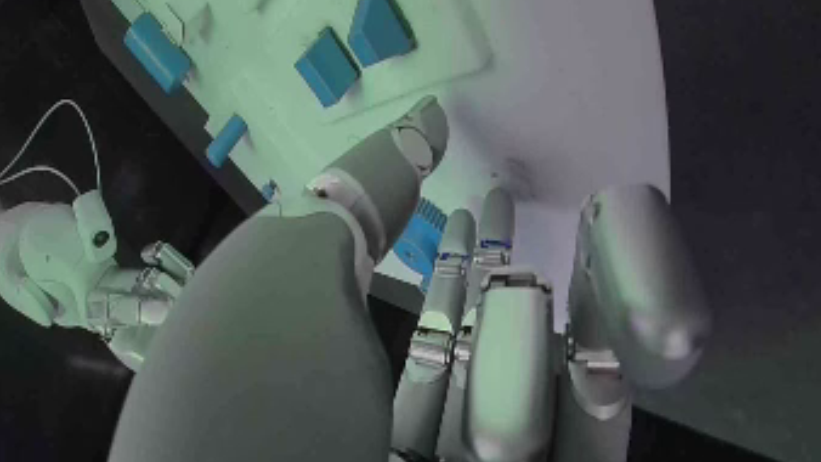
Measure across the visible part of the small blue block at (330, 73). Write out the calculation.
Physical size ≈ 2.2 cm
Opposite edges: (311, 44), (344, 94)
Size in the image = √((344 − 311)² + (94 − 44)²) = 60 px
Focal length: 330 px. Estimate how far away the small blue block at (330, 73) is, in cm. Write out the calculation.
Depth = focal length × physical size ÷ size in the image = 330 × 2.2 ÷ 60 = 12.1 cm
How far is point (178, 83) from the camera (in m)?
0.250
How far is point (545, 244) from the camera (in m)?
0.148
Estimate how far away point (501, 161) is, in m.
0.130
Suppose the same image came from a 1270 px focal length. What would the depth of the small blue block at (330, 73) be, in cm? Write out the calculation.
Depth = focal length × physical size ÷ size in the image = 1270 × 2.2 ÷ 60 = 46.6 cm
